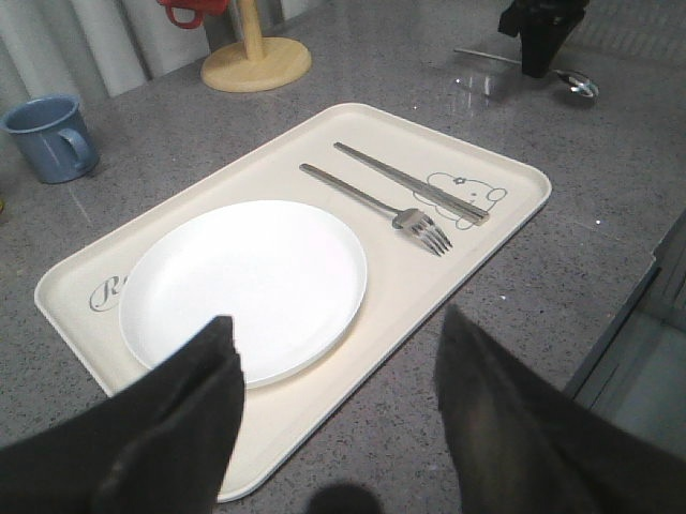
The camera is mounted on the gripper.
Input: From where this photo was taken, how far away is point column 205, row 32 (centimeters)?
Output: It's roughly 78.7 centimeters from the lens.
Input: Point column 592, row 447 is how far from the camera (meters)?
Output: Estimated at 0.070 meters.
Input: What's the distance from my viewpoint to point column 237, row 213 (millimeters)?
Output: Looks like 469 millimeters.
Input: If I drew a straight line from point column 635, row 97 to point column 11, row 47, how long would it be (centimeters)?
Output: Close to 69.4 centimeters.
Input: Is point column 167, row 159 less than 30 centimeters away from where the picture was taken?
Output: Nope
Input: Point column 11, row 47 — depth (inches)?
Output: Estimated at 24.0 inches.
